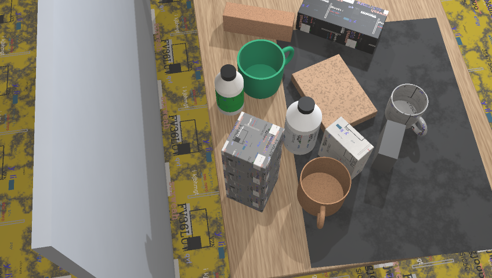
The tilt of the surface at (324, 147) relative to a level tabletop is 90 degrees.
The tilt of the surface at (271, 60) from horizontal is 85 degrees.
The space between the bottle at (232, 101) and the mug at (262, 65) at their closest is 6 millimetres.
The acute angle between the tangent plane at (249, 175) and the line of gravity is 0 degrees.
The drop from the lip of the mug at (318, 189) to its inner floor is 73 millimetres.
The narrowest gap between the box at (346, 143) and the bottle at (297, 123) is 15 millimetres.
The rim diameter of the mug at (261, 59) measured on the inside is 89 millimetres.
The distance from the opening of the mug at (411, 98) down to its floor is 60 millimetres.
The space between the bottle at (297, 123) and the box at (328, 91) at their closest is 18 millimetres.
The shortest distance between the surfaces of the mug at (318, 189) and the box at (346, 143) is 9 millimetres.
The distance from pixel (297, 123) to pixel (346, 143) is 94 millimetres.
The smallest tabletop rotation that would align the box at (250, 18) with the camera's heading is 77 degrees.
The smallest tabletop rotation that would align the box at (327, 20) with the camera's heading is 66 degrees.
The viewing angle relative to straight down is 25 degrees.
